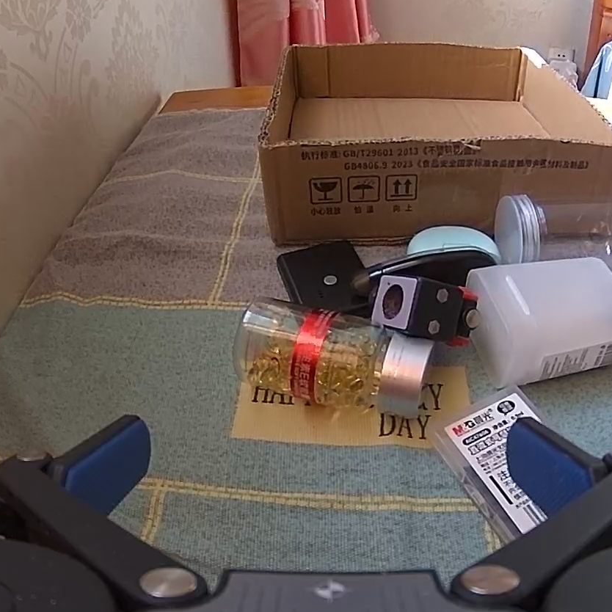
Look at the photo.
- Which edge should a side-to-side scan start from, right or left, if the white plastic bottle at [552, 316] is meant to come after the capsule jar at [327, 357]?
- left
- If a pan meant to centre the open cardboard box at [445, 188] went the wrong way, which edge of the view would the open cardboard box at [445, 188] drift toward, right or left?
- right
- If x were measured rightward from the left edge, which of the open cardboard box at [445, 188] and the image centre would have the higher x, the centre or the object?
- the object
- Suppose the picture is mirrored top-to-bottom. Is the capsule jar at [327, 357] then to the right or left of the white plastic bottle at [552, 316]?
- left
